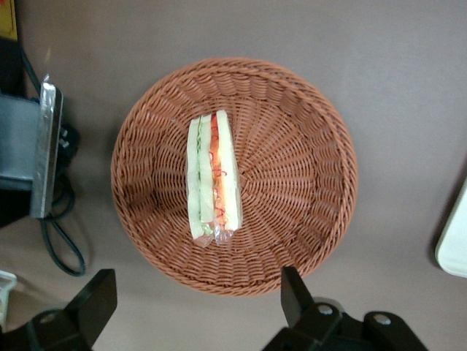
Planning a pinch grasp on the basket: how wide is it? 28.9 cm
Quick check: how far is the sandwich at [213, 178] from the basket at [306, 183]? 14.1 cm
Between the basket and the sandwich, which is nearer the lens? the sandwich
